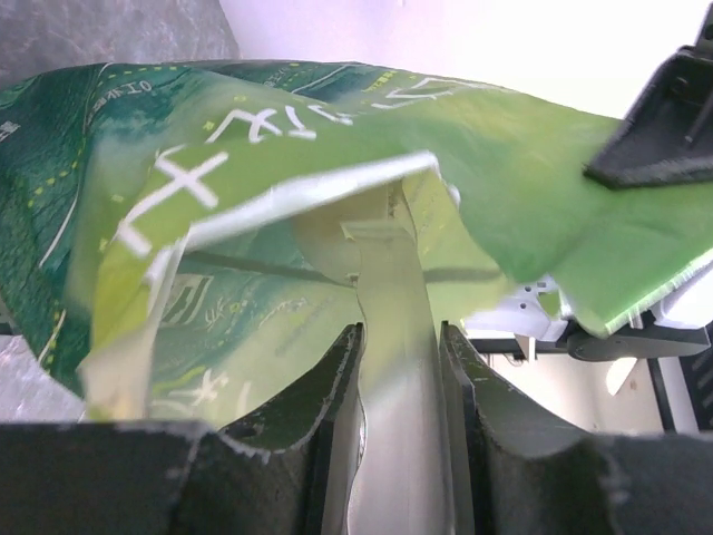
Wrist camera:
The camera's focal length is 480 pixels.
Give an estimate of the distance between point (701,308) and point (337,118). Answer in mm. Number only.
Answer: 383
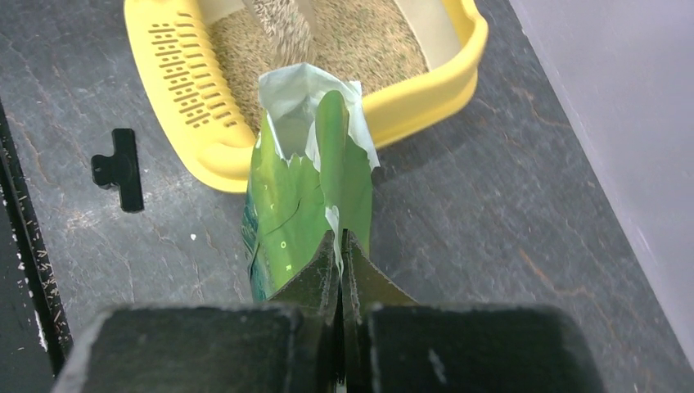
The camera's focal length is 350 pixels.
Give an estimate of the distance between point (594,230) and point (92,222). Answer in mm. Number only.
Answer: 654
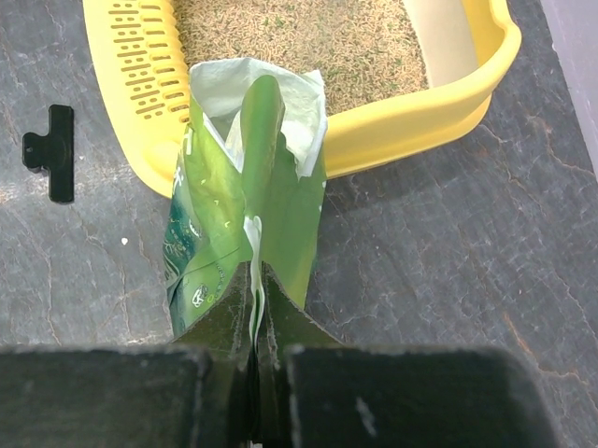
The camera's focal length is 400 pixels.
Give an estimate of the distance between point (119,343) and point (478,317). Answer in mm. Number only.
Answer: 386
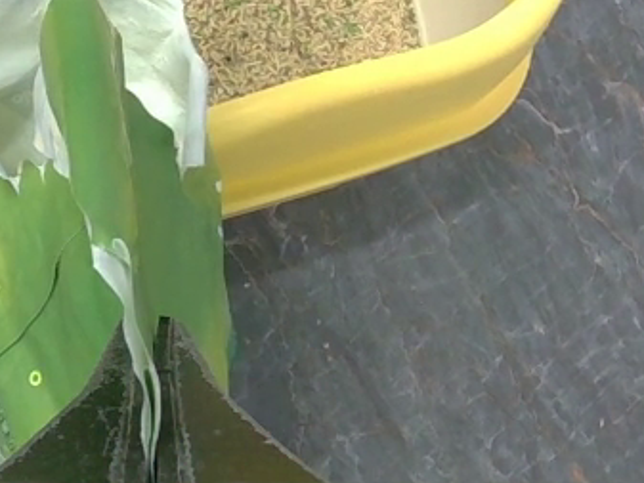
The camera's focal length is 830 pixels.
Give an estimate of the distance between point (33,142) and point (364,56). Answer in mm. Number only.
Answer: 311
